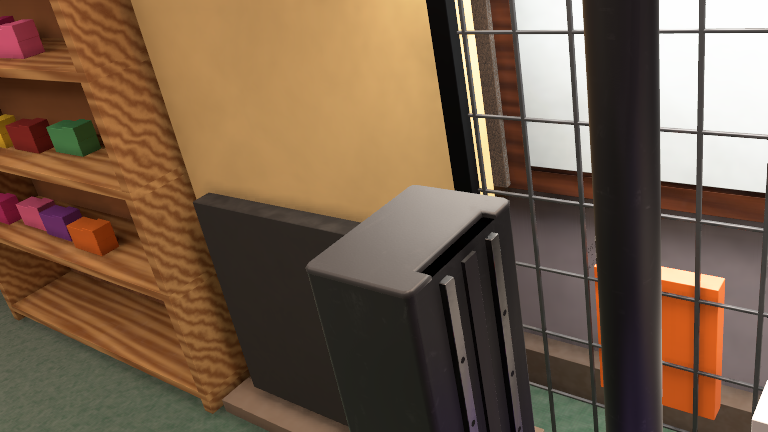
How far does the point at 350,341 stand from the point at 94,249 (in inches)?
85.01

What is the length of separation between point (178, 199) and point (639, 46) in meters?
1.779

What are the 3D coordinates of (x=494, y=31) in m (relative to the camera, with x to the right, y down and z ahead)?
(0.181, -0.303, 1.192)

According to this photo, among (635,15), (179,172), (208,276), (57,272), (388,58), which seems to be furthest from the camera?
(57,272)

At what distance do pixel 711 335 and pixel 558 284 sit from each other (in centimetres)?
83.2

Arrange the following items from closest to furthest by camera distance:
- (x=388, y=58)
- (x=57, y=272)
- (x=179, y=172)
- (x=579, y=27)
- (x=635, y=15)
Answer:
1. (x=635, y=15)
2. (x=388, y=58)
3. (x=579, y=27)
4. (x=179, y=172)
5. (x=57, y=272)

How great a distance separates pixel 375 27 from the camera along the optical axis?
1407 mm

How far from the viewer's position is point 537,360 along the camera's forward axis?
2.138 metres

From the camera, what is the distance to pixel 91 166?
2.236 m

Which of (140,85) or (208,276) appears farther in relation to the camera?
(208,276)

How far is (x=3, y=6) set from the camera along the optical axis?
251.8 cm

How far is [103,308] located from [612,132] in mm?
2735

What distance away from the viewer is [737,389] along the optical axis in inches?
72.85

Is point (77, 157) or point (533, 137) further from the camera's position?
point (77, 157)

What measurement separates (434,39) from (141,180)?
1.077 meters

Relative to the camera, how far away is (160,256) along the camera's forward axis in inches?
82.18

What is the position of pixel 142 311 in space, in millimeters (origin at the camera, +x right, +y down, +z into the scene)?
(-943, 373, 2834)

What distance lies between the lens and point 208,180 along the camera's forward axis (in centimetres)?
201.1

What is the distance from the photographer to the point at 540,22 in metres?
1.613

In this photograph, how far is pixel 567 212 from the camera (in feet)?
6.283

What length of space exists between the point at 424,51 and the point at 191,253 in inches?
44.15

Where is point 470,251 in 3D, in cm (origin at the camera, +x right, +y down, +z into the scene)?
(6.1, 2.5, 51.5)

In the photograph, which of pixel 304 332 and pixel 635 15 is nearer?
pixel 635 15
